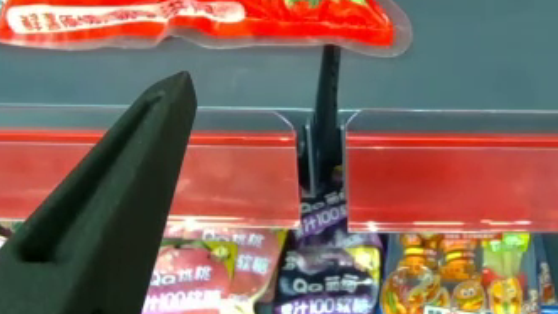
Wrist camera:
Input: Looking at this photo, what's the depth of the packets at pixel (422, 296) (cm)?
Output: About 58 centimetres.
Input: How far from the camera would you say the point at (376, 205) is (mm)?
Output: About 223 millimetres from the camera.
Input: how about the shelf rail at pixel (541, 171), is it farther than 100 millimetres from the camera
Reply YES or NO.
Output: YES.
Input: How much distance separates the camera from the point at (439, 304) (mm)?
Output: The camera is 571 millimetres from the point at (439, 304).
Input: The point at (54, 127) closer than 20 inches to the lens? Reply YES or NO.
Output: YES.
